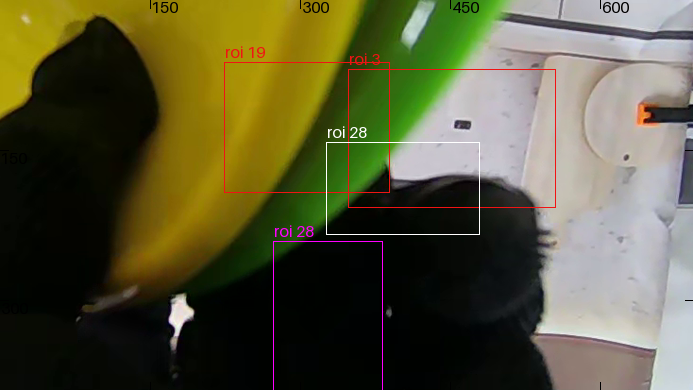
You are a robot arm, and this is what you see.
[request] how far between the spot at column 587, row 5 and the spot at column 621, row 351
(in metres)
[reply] 0.371m
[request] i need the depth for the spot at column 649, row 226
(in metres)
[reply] 0.611m
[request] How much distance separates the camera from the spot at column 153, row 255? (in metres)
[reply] 0.068m
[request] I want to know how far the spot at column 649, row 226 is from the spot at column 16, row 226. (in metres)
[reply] 0.658m
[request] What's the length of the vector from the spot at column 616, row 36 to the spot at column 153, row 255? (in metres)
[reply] 0.608m
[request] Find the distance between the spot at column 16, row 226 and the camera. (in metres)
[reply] 0.057m
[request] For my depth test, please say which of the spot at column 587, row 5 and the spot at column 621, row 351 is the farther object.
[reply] the spot at column 621, row 351
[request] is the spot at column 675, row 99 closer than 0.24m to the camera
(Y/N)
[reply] N
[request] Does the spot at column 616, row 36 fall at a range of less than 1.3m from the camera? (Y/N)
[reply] Y
